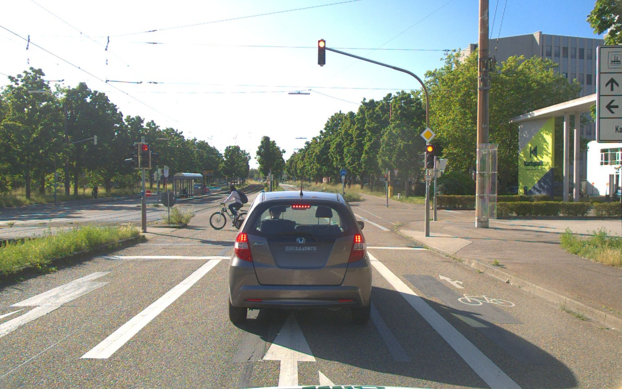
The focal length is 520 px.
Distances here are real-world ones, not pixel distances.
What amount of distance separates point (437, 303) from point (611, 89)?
5947 millimetres

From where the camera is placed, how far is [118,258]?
469 inches

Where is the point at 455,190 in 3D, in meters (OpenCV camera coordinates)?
(13.20, -0.11, 49.63)

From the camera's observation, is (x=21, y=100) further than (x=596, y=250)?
Yes

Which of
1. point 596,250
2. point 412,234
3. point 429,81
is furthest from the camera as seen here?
point 429,81

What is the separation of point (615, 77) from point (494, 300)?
17.9ft

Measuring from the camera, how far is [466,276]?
33.2 ft

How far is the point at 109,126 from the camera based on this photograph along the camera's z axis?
218ft

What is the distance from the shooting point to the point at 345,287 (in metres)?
5.69

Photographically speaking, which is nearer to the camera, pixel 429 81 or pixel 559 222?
pixel 559 222

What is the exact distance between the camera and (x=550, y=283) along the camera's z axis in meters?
8.54

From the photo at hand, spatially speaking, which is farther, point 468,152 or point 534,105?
point 468,152

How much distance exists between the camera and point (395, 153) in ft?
173

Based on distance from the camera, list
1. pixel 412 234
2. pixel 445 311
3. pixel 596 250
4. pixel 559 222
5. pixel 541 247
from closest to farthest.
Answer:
1. pixel 445 311
2. pixel 596 250
3. pixel 541 247
4. pixel 412 234
5. pixel 559 222

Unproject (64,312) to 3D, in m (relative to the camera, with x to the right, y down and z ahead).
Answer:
(-3.16, 1.45, 6.59)

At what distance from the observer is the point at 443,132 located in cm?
5579

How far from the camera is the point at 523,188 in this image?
2066 inches

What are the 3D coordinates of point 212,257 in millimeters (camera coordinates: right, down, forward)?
(-2416, 1463, 12172)

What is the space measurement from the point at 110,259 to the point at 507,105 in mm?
48650

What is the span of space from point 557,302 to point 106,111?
69.8 metres

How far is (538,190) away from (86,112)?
5287 centimetres

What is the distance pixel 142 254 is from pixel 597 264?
10.4 metres

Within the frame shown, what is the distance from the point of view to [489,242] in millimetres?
16053
